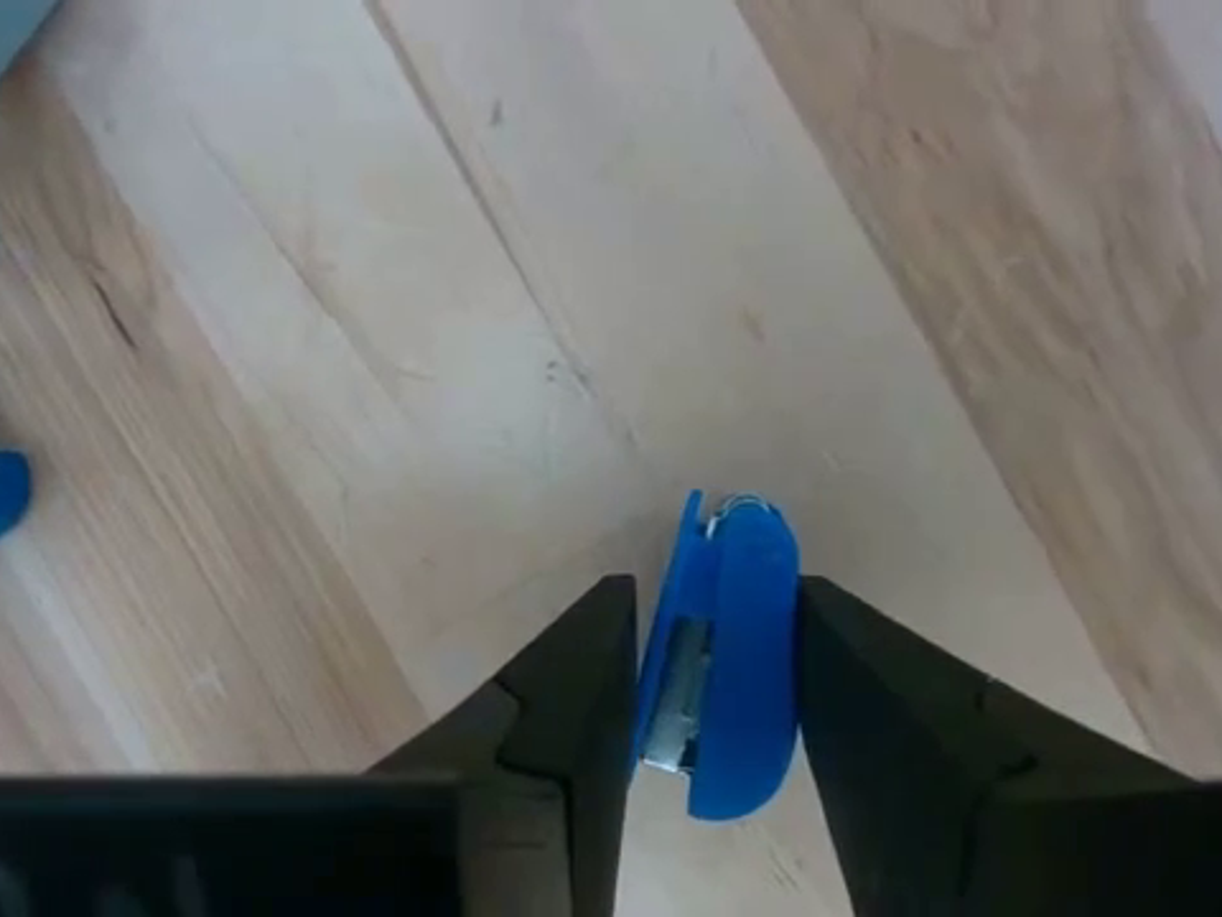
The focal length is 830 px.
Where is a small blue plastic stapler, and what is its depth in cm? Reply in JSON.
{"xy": [716, 648], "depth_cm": 9.6}
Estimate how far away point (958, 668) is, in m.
0.078
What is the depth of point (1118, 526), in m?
0.113
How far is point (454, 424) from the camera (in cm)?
11.6
